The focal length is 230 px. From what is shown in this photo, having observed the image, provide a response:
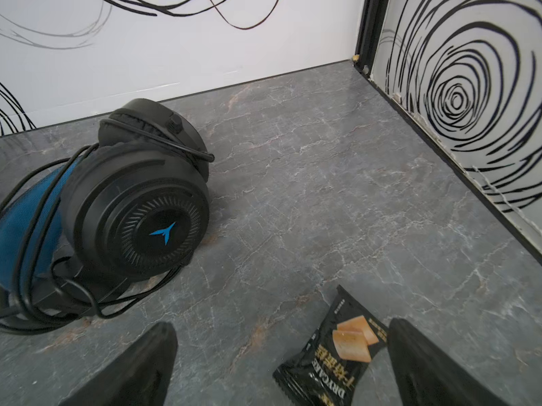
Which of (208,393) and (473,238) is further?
(473,238)

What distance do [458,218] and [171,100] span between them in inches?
17.48

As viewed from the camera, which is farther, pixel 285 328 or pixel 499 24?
pixel 499 24

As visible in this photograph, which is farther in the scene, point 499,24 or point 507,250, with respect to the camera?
point 499,24

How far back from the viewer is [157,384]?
8.4cm

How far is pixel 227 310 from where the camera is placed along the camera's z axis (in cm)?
19.9

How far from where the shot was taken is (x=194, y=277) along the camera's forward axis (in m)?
0.22

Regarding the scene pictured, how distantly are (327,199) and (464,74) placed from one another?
238 millimetres

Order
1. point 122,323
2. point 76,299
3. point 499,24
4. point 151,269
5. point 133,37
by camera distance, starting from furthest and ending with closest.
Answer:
point 133,37
point 499,24
point 122,323
point 151,269
point 76,299

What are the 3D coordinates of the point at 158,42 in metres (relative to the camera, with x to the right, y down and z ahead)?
(-0.179, -0.241, 0.370)

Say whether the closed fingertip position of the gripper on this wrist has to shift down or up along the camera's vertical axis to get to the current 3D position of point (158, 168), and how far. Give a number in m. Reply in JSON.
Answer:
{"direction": "up", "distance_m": 0.073}

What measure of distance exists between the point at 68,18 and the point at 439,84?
1.750ft

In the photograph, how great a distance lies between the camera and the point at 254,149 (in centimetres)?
30.8

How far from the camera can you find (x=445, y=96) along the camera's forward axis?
0.31 m

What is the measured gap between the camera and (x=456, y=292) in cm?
18.6

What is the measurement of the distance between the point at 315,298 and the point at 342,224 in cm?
7.6

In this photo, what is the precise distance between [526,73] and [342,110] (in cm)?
19.2

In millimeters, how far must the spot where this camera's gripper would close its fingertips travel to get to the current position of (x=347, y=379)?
97

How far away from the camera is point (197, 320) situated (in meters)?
0.20

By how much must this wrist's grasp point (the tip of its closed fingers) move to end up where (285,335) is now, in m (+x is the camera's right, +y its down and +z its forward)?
(0.008, 0.051, 0.089)

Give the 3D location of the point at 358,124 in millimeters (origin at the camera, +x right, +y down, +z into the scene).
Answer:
(124, -104, 315)

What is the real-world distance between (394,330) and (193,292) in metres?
0.17

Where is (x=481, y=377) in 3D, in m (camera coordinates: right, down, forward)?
(0.150, 0.116, 0.155)

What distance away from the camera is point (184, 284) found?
21.7 centimetres

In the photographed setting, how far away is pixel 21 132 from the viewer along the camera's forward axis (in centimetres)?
41.7

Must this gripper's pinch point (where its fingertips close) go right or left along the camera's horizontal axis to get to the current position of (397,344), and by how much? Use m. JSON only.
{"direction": "right", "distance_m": 0.046}

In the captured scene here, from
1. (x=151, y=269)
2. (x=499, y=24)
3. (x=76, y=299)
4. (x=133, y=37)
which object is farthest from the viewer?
(x=133, y=37)
